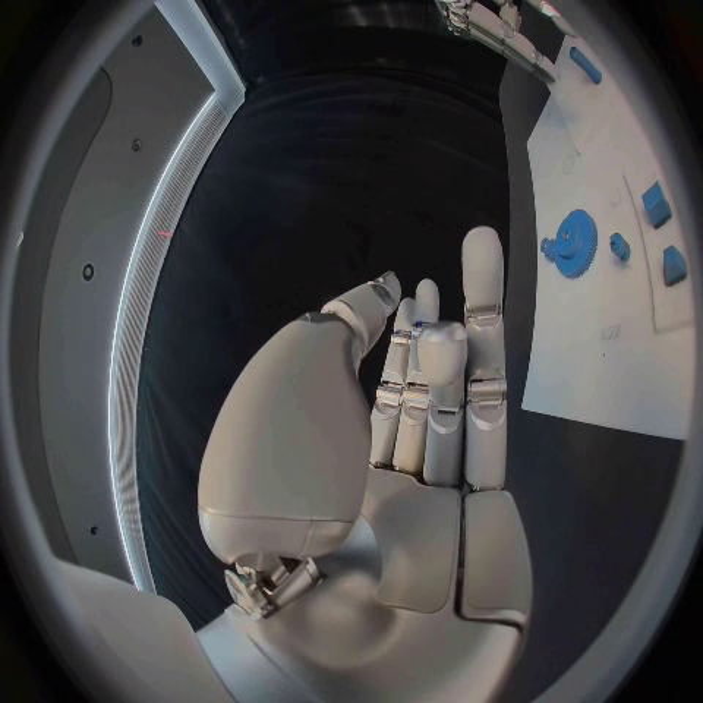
[request] If I'm looking through this camera, how far away is the surface at (366, 236) (cm)?
[reply] 57.2 centimeters
[request] The surface at (221, 224) is how far from the camera (cm)?
[reply] 77.0 centimeters
[request] Distance from the surface at (363, 161) to the surface at (221, 224) (cm)?
[reply] 70.1 centimeters
[request] depth of the surface at (527, 382)
Give it in cm.
[reply] 23.3 centimeters
[request] Hey, which is nearer the camera, the surface at (226, 314) or the surface at (363, 161)?
[reply] the surface at (363, 161)
